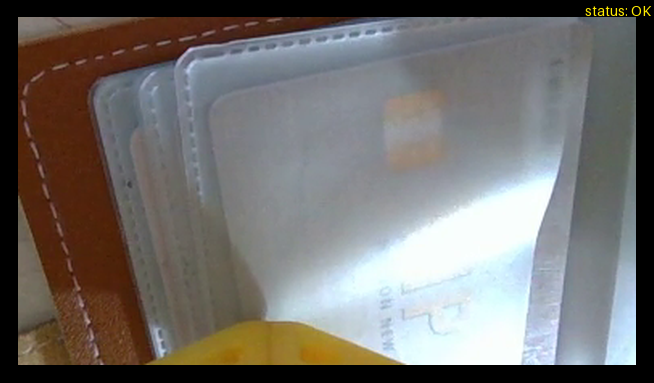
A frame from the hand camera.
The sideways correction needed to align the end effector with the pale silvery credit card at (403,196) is 19 mm to the right.
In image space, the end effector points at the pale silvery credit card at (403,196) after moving up.
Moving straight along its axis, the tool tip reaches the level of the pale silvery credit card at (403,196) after 7 mm.
